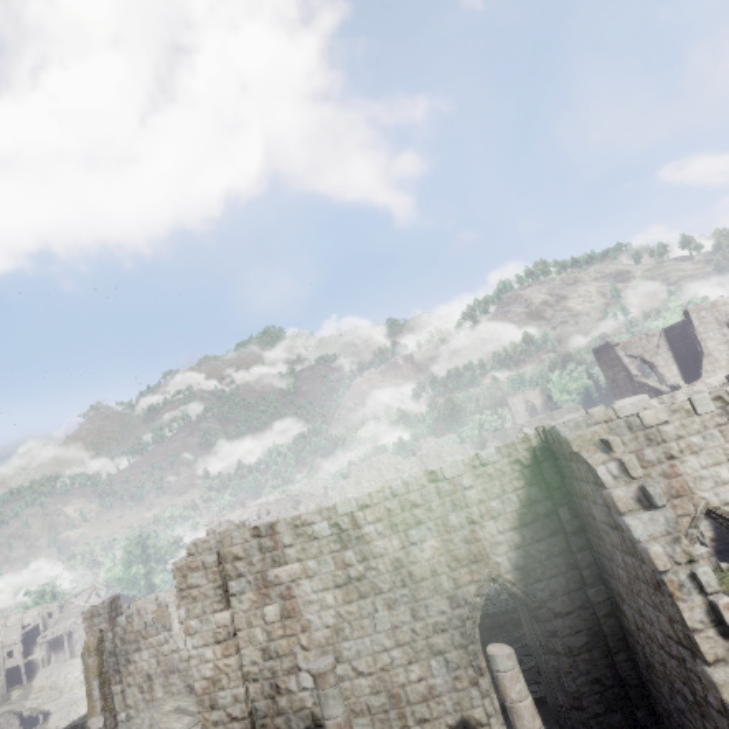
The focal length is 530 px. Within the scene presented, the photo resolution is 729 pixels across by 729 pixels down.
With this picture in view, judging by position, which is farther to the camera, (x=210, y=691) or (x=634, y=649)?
(x=210, y=691)

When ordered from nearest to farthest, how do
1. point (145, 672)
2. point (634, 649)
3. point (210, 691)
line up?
point (634, 649) < point (210, 691) < point (145, 672)

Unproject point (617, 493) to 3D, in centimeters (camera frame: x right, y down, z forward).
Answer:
(421, 218, 956)

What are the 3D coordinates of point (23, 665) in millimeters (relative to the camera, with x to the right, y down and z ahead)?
(-46081, 40459, 69015)

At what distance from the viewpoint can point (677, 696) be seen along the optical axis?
10359 mm

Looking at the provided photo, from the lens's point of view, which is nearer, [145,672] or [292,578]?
[292,578]

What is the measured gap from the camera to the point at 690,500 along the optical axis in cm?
1351

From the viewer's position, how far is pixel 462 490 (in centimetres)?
1417

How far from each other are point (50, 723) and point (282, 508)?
35.4 meters

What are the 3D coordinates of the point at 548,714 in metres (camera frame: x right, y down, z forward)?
(4.75, 9.28, 15.12)

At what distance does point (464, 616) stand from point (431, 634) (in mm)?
929

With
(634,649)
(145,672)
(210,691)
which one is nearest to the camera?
(634,649)

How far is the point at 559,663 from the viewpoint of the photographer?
13.1 meters

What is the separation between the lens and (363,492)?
63235mm

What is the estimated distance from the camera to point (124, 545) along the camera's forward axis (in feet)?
228

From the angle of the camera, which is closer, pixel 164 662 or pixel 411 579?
pixel 411 579

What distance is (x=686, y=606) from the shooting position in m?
8.65

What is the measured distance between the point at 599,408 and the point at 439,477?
14.4 ft

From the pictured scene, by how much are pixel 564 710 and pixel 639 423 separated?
698 cm

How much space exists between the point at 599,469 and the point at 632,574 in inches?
81.2

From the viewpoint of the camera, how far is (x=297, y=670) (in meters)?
13.7

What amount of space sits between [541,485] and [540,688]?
6471mm

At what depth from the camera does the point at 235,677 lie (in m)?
13.5
